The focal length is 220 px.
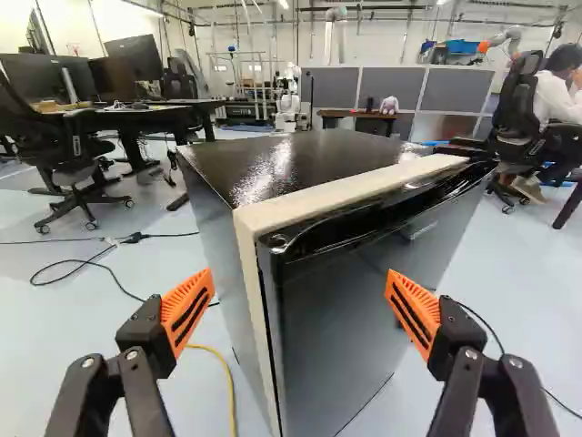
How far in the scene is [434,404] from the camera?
72.1cm

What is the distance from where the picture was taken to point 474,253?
57.60 inches

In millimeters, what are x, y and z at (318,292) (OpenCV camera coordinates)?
(19, 68, 225)

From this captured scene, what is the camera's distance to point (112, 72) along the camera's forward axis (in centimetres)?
154.1

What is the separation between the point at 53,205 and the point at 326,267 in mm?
2651

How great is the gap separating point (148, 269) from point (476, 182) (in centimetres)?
153.5

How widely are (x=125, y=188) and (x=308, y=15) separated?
666.6 centimetres

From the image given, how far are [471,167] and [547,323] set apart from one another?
4.108 feet

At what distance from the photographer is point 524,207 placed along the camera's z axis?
2036 millimetres

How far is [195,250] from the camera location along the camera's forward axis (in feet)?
4.68

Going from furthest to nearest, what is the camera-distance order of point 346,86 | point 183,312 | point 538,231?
point 346,86 → point 538,231 → point 183,312

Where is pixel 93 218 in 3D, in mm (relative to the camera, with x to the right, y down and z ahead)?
(-1610, -62, 1665)

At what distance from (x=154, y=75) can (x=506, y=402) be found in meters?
2.41

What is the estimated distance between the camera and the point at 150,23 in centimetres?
476.7

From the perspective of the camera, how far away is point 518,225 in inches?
69.66

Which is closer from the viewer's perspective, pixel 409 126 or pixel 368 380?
pixel 368 380

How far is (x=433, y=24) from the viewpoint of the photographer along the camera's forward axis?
551.8 cm

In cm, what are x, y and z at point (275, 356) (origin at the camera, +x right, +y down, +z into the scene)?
(-3.2, 16.5, 27.6)

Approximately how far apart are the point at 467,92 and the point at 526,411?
4143 mm

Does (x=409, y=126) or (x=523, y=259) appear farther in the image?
(x=409, y=126)

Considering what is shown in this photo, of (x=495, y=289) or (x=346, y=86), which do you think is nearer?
(x=495, y=289)

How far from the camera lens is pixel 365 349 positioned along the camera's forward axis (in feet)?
1.36

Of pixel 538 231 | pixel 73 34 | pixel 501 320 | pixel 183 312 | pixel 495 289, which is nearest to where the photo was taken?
pixel 183 312
